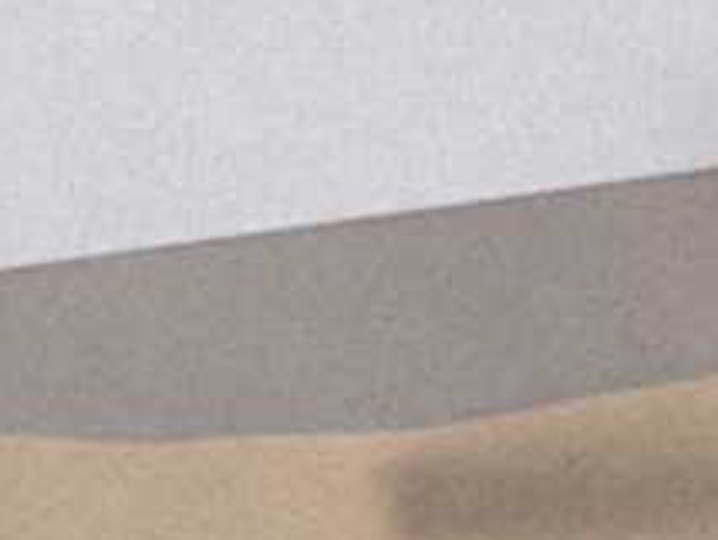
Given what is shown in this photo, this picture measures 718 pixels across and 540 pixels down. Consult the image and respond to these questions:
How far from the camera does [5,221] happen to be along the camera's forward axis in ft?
0.429

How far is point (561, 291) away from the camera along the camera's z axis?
0.416 feet

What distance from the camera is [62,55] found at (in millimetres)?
120

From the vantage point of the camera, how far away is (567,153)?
0.118 metres

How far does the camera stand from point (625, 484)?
0.141 meters

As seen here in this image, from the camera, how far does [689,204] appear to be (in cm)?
11.9

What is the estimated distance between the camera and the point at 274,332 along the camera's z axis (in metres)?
0.134

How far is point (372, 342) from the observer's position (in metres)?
0.133
